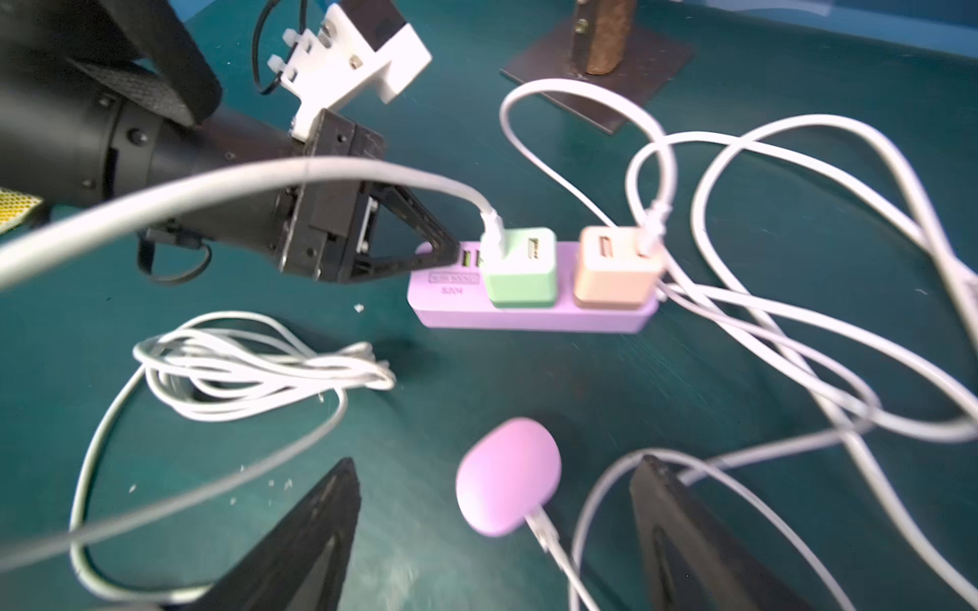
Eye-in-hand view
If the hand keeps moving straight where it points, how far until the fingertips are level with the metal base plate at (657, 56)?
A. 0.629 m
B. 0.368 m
B. 0.368 m
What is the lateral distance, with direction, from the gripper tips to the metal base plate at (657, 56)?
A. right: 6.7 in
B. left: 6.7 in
A. right: 6.7 in
